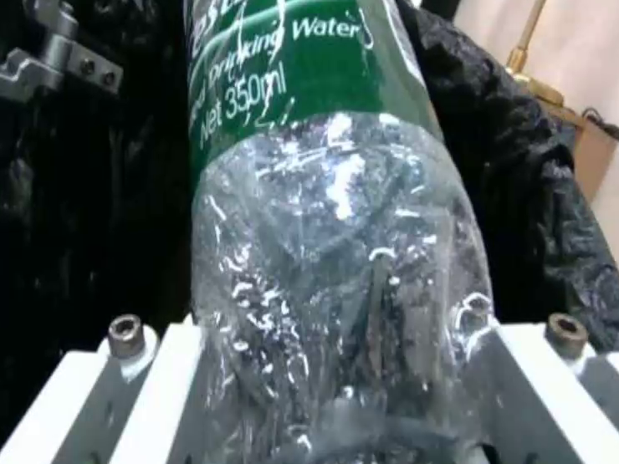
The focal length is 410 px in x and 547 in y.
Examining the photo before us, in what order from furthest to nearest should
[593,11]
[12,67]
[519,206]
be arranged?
[593,11] → [519,206] → [12,67]

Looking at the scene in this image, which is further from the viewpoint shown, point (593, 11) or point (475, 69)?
point (593, 11)

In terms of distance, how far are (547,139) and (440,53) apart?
0.171ft

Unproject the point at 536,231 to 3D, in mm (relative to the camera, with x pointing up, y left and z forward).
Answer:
(0, -87, 162)

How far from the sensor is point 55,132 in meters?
0.170

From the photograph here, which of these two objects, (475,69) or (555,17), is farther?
(555,17)

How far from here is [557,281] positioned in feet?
0.496

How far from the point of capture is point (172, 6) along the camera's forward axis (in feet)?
0.643

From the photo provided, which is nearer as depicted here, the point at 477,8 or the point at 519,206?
the point at 519,206

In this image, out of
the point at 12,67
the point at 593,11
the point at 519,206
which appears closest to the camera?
the point at 12,67

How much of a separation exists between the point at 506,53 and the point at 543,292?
1.193 metres

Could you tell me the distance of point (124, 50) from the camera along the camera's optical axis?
19.0 cm

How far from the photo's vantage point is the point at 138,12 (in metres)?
0.189

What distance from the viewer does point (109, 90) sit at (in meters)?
0.180

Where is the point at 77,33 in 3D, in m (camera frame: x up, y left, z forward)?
(0.066, 0.103, 0.173)

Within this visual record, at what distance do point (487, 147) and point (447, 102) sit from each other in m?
0.024

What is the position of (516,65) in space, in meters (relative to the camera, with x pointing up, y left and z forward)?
(0.284, -0.468, 0.955)

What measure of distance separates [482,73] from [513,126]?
0.022 m

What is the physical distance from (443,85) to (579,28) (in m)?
1.135

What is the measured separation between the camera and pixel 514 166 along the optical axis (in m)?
0.174

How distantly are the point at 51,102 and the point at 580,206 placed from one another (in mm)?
211

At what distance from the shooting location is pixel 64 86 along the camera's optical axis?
6.47 inches

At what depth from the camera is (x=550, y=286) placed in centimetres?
15.3
